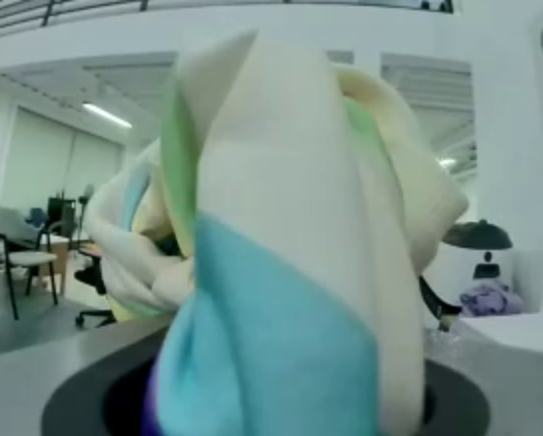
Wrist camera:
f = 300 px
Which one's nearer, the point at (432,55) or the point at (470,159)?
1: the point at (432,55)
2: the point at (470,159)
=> 1: the point at (432,55)
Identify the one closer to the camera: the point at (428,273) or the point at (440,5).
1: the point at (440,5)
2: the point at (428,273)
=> 2: the point at (428,273)
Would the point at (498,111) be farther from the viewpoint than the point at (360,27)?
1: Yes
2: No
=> 2: No
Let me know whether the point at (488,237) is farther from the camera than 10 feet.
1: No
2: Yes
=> 1: No
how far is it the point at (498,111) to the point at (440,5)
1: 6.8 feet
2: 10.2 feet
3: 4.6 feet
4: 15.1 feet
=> 3: 4.6 feet
